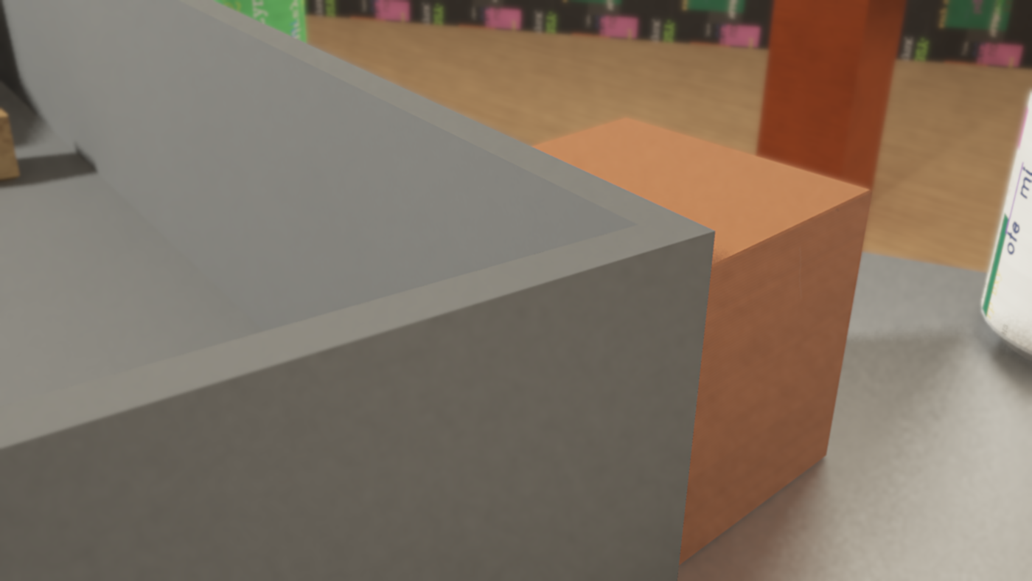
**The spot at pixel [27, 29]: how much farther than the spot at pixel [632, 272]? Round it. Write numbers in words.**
twenty-five centimetres

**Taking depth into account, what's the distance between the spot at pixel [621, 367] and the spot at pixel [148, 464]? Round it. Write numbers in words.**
six centimetres

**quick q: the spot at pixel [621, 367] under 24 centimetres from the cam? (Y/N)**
Y

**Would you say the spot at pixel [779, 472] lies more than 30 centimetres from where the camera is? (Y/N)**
N

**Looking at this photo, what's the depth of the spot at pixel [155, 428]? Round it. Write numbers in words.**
ten centimetres

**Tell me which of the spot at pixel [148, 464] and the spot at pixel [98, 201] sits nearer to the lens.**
the spot at pixel [148, 464]

